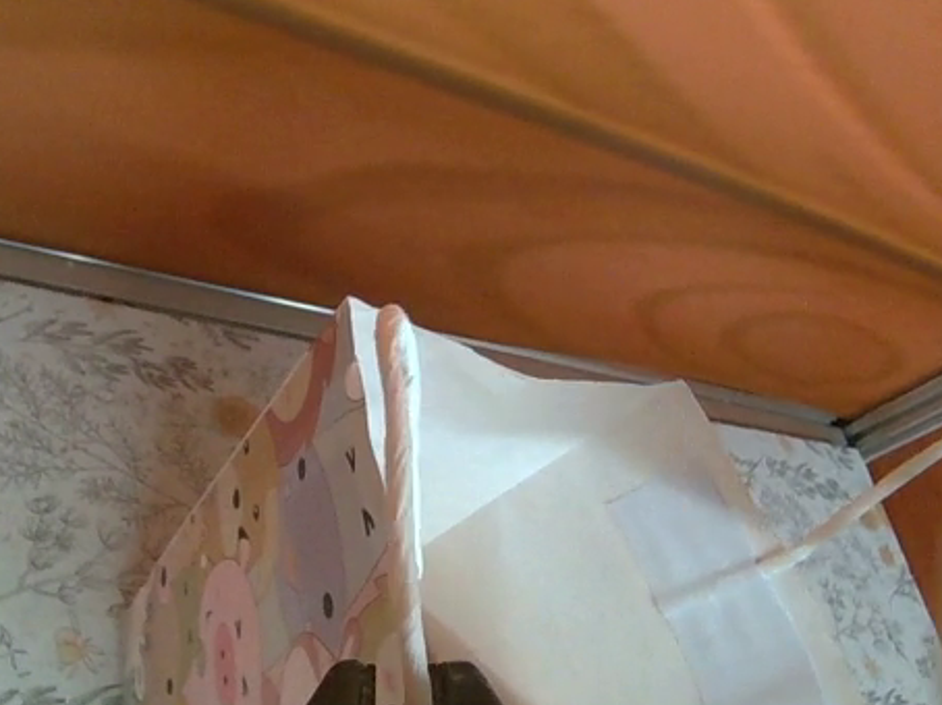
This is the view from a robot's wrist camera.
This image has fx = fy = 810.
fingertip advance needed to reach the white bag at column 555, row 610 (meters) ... 0.156
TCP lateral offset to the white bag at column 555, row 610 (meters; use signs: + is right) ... 0.055
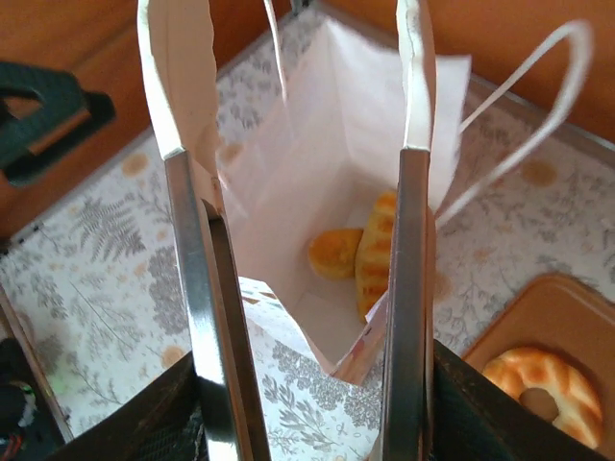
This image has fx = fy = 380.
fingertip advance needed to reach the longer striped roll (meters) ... 0.266
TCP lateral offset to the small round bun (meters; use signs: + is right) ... 0.024
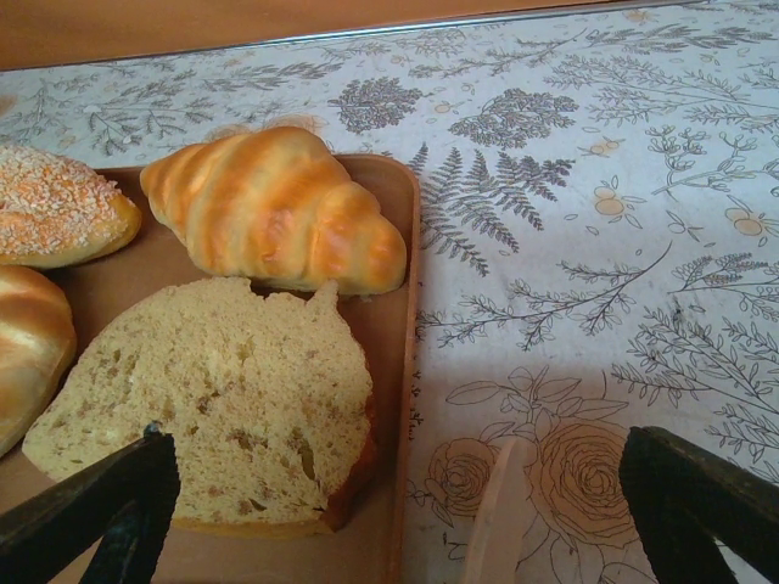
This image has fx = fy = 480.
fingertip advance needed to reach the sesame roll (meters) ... 0.134
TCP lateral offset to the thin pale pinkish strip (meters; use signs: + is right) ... 0.030
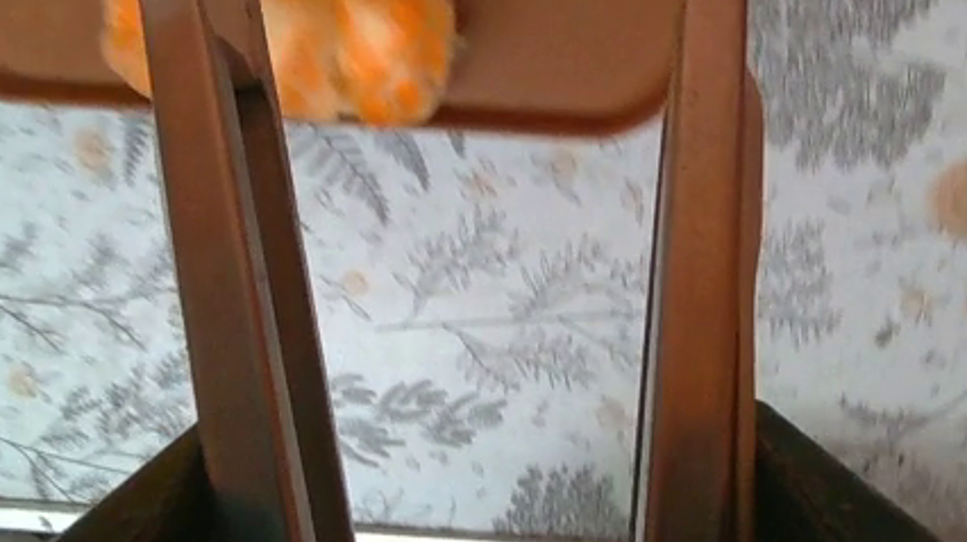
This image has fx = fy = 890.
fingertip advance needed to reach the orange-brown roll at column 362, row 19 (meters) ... 0.182
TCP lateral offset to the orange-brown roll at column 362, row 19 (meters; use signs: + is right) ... -0.034
